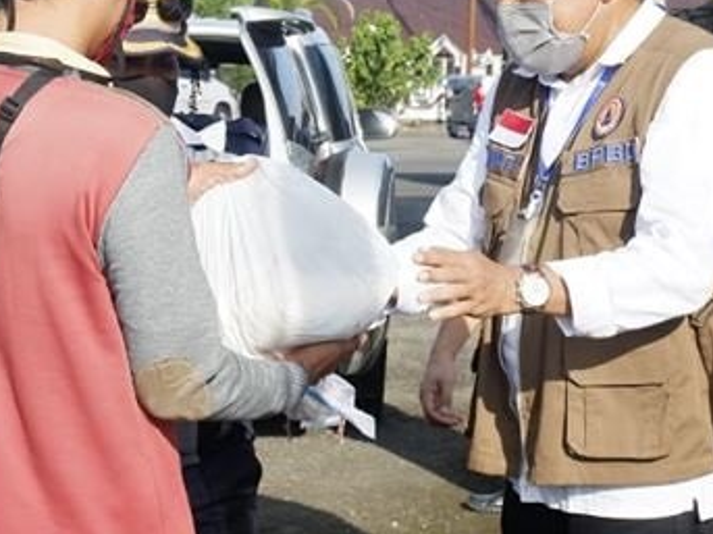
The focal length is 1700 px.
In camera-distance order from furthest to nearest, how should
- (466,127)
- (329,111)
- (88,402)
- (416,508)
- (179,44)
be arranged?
1. (466,127)
2. (329,111)
3. (416,508)
4. (179,44)
5. (88,402)

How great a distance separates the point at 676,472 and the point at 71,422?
1.11 m

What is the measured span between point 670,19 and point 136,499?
1.31 meters

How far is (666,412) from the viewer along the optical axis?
2914 millimetres

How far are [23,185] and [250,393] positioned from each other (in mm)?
448

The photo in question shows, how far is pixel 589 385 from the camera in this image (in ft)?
9.62

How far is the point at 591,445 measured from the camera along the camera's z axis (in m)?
2.91

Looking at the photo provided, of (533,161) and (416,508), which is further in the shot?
(416,508)

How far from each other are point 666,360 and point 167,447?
95 centimetres

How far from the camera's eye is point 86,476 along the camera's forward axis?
233 centimetres

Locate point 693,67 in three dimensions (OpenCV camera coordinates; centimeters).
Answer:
(54, -32, 287)

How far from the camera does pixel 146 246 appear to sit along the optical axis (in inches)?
87.9

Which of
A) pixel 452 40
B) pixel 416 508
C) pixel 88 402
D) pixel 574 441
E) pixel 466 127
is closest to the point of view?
pixel 88 402

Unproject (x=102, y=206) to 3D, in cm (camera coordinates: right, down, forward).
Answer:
(-33, -8, 221)

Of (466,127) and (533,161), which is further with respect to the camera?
(466,127)

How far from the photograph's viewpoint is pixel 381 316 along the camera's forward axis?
285 centimetres

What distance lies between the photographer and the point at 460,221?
345 cm

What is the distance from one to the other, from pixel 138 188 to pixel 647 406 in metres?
1.08

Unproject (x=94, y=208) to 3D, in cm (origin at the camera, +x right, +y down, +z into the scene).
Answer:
(-34, -8, 221)

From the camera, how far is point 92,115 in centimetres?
223

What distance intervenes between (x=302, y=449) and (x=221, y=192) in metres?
5.35

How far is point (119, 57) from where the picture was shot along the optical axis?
10.9 ft

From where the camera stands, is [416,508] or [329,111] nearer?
[416,508]
